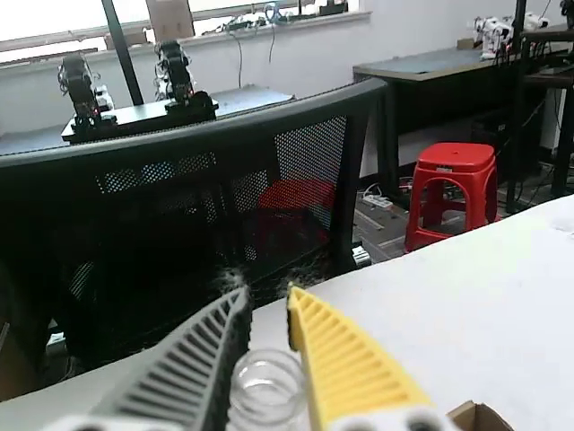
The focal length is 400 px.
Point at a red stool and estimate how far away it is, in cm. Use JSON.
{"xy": [457, 184], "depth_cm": 174.1}
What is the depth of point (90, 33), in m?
1.976
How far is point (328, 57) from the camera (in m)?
2.363
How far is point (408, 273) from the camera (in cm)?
45.9
